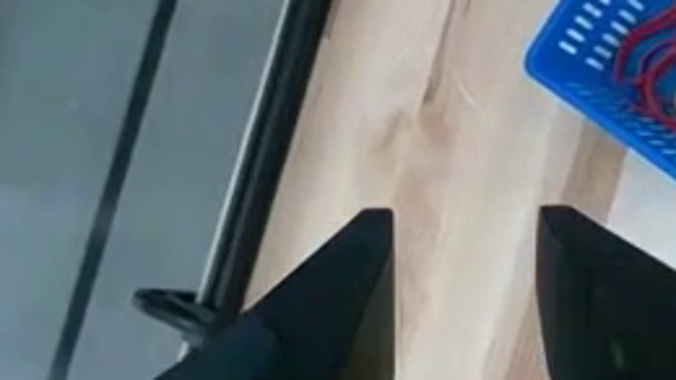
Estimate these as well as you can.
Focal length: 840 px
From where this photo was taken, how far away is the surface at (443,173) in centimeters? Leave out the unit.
47.9
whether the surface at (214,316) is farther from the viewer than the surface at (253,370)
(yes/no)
yes
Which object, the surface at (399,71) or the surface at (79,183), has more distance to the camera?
surface at (79,183)
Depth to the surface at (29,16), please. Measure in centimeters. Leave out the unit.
255.4
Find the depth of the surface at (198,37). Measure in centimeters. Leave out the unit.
199.4
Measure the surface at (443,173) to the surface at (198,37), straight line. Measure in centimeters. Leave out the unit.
160.2
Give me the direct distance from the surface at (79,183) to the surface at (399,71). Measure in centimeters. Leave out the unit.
187.7
